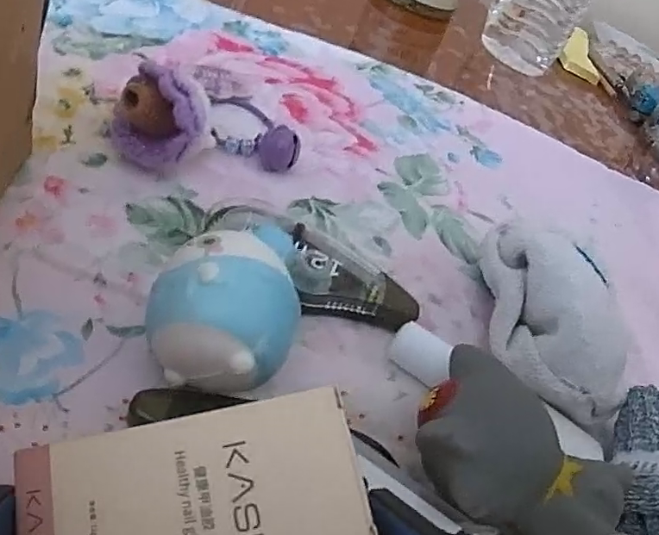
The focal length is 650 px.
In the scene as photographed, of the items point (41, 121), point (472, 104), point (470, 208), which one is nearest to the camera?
point (41, 121)

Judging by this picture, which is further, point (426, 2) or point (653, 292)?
point (426, 2)

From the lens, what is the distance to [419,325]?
231mm

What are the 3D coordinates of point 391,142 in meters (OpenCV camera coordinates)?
(0.034, -0.066, 0.337)

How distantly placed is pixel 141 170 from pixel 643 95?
1.629ft

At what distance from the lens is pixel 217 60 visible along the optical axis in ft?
1.11

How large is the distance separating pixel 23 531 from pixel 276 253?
0.355ft

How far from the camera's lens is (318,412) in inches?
5.37

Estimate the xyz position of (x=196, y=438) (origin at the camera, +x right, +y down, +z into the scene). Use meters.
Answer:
(-0.028, 0.037, 0.132)

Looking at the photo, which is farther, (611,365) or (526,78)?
(526,78)

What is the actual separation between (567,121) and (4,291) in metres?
0.41

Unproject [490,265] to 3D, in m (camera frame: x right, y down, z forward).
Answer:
(0.064, -0.002, 0.249)

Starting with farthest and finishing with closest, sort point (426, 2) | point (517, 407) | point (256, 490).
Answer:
1. point (426, 2)
2. point (517, 407)
3. point (256, 490)

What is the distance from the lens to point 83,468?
0.13 metres

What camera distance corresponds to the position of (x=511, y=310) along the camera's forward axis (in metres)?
0.23

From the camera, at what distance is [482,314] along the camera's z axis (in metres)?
0.27

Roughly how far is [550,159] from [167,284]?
297 millimetres

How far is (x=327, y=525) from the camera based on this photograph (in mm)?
122

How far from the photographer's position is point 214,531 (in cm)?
12.0

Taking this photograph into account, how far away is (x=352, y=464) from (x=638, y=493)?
0.408 ft

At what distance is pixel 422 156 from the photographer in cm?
33.3

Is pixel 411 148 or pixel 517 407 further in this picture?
pixel 411 148

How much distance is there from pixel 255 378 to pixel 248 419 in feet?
0.15
